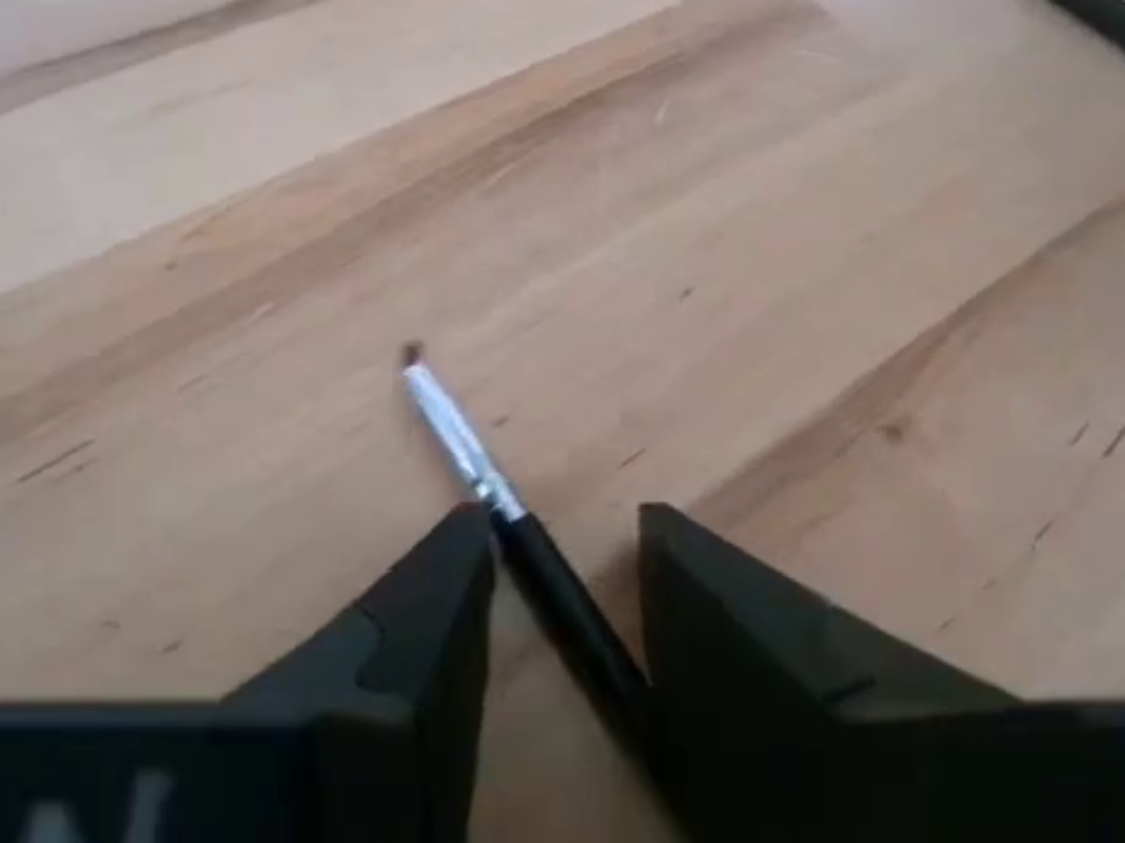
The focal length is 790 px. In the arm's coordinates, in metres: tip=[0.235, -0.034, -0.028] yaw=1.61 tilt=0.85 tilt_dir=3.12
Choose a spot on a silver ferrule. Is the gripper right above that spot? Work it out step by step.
Silver ferrule: pixel (495, 493)
Spot straight below the gripper: (568, 549)
Gap right in the image ≈ -0.011 m
Gap up in the image ≈ 0.004 m
Image right, in the arm's axes = (cos(yaw), sin(yaw)) = (cos(1.61), sin(1.61)) = (-0.039, 0.999)
Image up, in the arm's axes = (-sin(yaw), cos(yaw)) = (-0.999, -0.039)
Move = gap right * image right + gap up * image up = -0.011 * (-0.039, 0.999) + 0.004 * (-0.999, -0.039) = (-0.004, -0.011) m
New position = tip + move = (0.235, -0.034) + (-0.004, -0.011) = (0.231, -0.045) m
Distance to move = sqrt((-0.004)^2 + (-0.011)^2) = 0.012 m
Lined up (within 0.02 m)? 0.012 < 0.02, so yes
